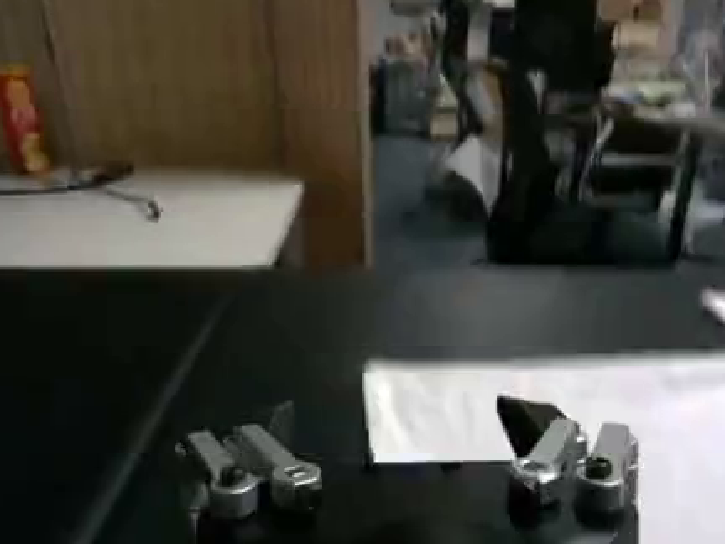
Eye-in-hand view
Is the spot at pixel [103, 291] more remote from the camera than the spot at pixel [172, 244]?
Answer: Nope.
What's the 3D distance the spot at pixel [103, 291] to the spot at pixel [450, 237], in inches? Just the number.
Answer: 107.3
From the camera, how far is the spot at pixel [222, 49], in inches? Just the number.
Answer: 52.0
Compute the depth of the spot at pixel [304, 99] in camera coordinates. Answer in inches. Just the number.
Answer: 48.7
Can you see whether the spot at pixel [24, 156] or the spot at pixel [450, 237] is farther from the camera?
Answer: spot at pixel [450, 237]
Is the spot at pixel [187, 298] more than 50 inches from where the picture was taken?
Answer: Nope.
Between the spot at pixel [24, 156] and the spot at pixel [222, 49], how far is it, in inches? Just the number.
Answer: 19.6
